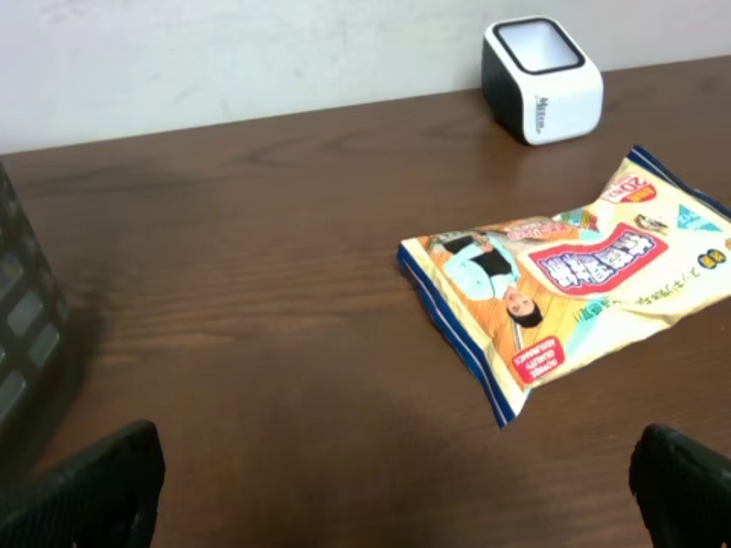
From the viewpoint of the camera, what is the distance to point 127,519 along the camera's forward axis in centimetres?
8.8

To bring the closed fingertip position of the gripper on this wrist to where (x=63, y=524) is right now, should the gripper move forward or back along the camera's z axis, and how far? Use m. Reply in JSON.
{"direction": "back", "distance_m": 0.023}

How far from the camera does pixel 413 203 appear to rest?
16.57 inches

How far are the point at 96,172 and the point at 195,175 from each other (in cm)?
10.9

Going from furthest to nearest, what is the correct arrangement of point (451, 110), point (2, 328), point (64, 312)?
point (451, 110), point (64, 312), point (2, 328)

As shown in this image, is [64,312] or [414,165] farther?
[414,165]

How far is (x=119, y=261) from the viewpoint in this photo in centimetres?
39.7

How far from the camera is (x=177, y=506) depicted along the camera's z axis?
24.3 centimetres

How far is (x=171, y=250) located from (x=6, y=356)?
166 millimetres

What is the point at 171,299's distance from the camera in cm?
35.8

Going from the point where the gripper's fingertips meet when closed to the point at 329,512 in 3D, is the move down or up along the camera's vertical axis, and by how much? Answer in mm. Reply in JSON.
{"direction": "down", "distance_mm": 78}

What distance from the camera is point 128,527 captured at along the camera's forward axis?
8.8 cm

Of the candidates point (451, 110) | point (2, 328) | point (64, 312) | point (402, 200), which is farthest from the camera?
point (451, 110)

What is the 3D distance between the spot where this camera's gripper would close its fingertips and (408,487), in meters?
0.16

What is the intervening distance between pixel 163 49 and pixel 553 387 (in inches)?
19.80

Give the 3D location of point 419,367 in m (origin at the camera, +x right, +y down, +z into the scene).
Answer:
(0.032, 0.055, 0.291)

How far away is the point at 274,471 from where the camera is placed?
0.25m

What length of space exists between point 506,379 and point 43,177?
0.50 metres

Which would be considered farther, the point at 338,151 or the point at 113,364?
the point at 338,151

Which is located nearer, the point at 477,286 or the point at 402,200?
the point at 477,286

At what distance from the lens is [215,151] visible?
52.8 cm

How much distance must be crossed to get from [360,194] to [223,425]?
23.6 centimetres

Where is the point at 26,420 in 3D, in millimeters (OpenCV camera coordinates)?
(-189, 82, 285)

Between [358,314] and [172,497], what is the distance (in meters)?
0.15

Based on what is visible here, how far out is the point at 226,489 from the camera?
247mm

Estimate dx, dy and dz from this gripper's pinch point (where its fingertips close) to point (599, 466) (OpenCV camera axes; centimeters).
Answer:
(11.0, 6.0, 13.9)

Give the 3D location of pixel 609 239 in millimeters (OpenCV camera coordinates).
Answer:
(159, -22, 312)
